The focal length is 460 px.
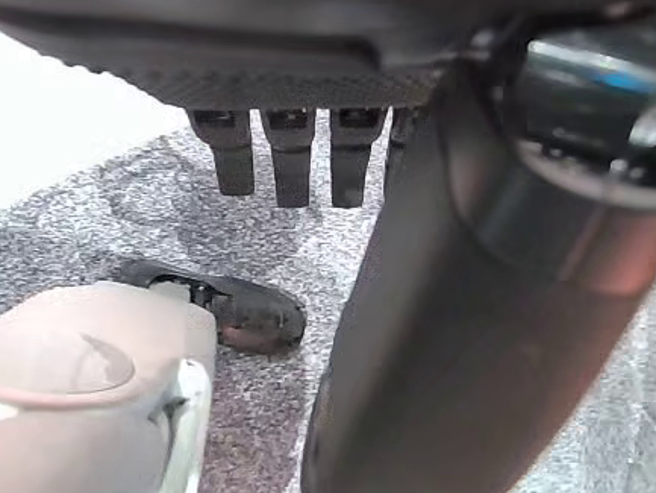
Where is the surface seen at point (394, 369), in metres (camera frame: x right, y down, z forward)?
(0.010, 0.019, 0.071)

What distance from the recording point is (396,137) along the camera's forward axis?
14.4cm

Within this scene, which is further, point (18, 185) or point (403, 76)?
point (18, 185)

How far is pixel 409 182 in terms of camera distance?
0.217 feet

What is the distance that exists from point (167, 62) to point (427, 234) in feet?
0.148

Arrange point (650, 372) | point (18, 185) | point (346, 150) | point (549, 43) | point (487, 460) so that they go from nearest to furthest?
point (549, 43), point (487, 460), point (346, 150), point (18, 185), point (650, 372)

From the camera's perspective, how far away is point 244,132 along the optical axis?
148 mm

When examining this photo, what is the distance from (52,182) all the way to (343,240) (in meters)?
0.299

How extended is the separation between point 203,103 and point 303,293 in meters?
0.410

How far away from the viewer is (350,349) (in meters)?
0.081

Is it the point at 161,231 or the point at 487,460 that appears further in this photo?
the point at 161,231

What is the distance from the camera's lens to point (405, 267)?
66mm

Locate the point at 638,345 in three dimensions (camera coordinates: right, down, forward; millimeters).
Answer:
(370, 117, 572)

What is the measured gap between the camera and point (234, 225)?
0.474 meters

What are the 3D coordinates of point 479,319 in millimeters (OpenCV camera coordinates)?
(20, 10, 62)

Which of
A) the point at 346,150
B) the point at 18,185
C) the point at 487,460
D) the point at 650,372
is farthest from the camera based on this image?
the point at 650,372

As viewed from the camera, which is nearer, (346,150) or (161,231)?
(346,150)

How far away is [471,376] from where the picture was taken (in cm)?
6.7

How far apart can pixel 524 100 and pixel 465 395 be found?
41 mm

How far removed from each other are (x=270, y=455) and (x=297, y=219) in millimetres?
244

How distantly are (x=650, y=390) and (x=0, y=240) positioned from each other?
2.406 ft

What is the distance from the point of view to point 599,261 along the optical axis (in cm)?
5.6

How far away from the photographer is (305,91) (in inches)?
3.14
